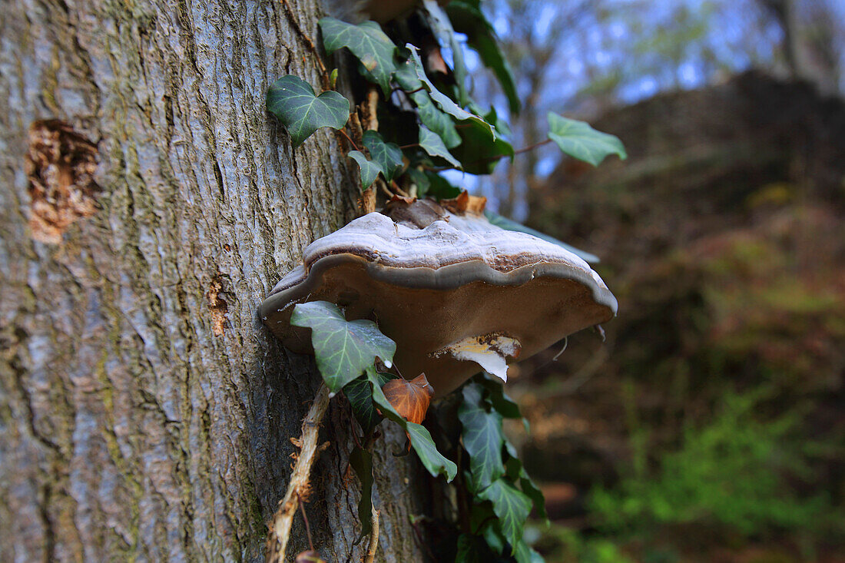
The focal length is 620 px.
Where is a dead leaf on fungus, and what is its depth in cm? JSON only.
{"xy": [410, 397], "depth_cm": 36.2}
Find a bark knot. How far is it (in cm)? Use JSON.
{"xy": [59, 178], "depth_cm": 30.5}
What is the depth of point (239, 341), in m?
0.360
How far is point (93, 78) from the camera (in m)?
0.317
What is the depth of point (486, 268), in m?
0.319
